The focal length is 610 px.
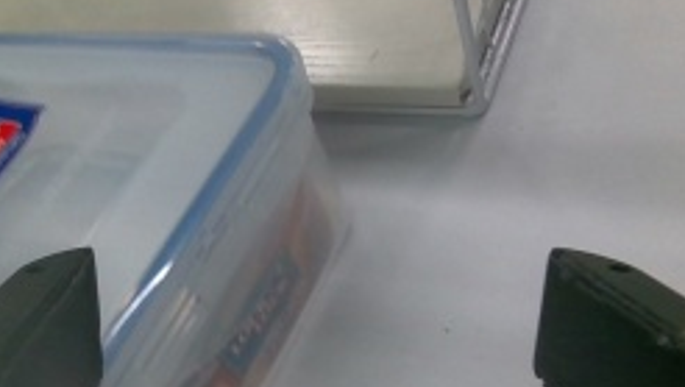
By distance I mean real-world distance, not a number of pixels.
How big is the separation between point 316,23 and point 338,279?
12.0 centimetres

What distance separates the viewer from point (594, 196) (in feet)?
0.607

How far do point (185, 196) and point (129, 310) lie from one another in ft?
0.098

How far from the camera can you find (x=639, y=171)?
18.6 cm

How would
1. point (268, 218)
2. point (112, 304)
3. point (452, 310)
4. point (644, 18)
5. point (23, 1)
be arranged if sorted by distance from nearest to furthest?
point (112, 304), point (268, 218), point (452, 310), point (644, 18), point (23, 1)

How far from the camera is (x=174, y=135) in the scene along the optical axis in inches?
5.86

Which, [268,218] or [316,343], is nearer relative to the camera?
[268,218]

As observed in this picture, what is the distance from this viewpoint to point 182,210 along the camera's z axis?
0.431 feet

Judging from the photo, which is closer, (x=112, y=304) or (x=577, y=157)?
(x=112, y=304)

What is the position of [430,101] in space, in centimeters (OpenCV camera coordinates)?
(2.9, -3.1, 21.5)

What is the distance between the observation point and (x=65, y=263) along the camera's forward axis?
85 mm

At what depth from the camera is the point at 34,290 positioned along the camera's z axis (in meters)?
0.076

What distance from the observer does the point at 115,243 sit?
0.431 ft

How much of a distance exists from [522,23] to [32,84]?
0.175 m

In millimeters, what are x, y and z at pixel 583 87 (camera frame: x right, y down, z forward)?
(77, -34, 211)

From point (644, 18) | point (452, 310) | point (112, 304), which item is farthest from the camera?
point (644, 18)

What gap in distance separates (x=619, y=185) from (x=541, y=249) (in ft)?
0.098

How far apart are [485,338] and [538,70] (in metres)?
0.102

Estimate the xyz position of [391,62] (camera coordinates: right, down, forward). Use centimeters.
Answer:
(1.7, -4.7, 22.7)

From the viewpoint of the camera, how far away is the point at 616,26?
8.79 inches

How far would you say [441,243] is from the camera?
0.622 ft

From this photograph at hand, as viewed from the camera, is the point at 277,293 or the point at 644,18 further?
the point at 644,18

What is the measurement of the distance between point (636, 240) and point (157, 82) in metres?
0.137
